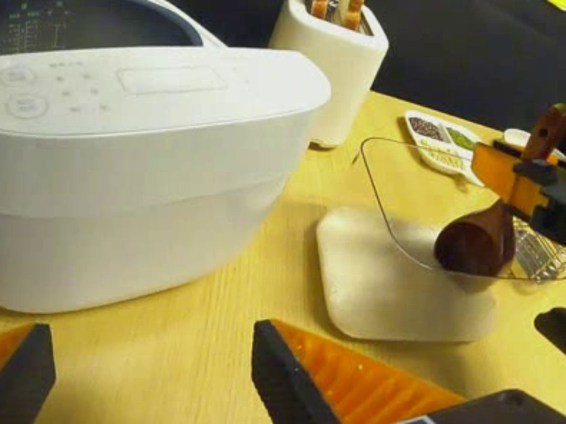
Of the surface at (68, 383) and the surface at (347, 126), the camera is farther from the surface at (347, 126).
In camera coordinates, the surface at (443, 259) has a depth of 46 cm.
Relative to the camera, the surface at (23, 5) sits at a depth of 32 cm.
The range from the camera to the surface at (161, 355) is 30 cm.
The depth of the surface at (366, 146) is 62 cm.
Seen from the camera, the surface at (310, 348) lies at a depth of 14 cm.
